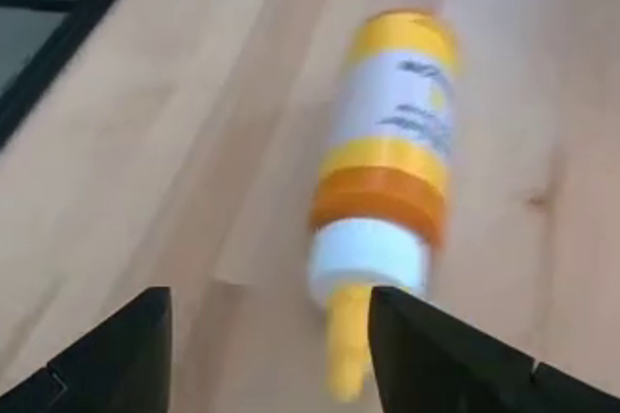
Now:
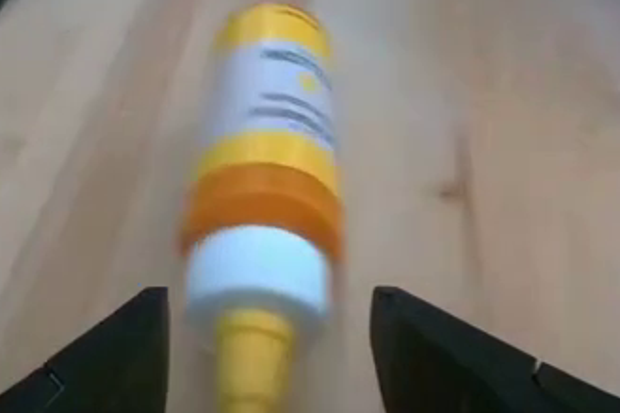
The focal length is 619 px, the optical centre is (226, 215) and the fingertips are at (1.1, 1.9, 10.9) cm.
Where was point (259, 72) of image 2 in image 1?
[388, 82]
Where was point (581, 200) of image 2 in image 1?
out of view
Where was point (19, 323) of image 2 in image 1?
[164, 257]
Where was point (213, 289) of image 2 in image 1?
[331, 267]
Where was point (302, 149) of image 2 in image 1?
[419, 157]
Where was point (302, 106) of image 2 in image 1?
[425, 117]
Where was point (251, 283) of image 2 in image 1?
[361, 266]
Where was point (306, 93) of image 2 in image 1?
[430, 104]
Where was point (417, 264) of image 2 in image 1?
[496, 263]
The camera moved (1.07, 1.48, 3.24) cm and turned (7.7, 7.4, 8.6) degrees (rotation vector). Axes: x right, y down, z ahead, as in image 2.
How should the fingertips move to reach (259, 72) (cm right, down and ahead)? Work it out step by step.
In image 1: (388, 82)
Lens distortion: small
With the camera's turn undone = (388, 82) rotated by (-7.7, -7.4, -8.6) degrees = (288, 153)
Parallax in y = 153 − 72 = 81 px
Pixels from centre = 153 − 215 = -62 px
Depth = (focal length × move down − pixels from centre × move ahead) ÷ parallax = (619 × 1.48 − (-62) × 3.24) ÷ 81 = (916.12 − (-200.88)) ÷ 81 = 1117 ÷ 81 = 13.8 cm
Right of the camera = (x − centre x) × depth ÷ focal length = (259 − 226) × 13.8 ÷ 619 = 0.7 cm
Down from the camera = (y − centre y) × depth ÷ focal length = (72 − 215) × 13.8 ÷ 619 = -3.2 cm
Offset = (right, down, depth) − fingertips = (0.7, -3.2, 13.8) − (1.1, 1.9, 10.9) = (-0.4, -5.1, 2.9) cm
If I closed now, would that point be between the fingertips? no
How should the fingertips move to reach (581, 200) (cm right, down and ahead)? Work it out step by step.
In image 1: out of view, so can't triangulate
Estimated depth ≈ 14.5 cm
Right of the camera = (x − centre x) × depth ÷ focal length = (581 − 226) × 14.5 ÷ 619 = 8.3 cm
Down from the camera = (y − centre y) × depth ÷ focal length = (200 − 215) × 14.5 ÷ 619 = -0.4 cm
Offset = (right, down, depth) − fingertips = (8.3, -0.4, 14.5) − (1.1, 1.9, 10.9) = (7.2, -2.3, 3.6) cm
If I closed now, would that point be between the fingertips? no
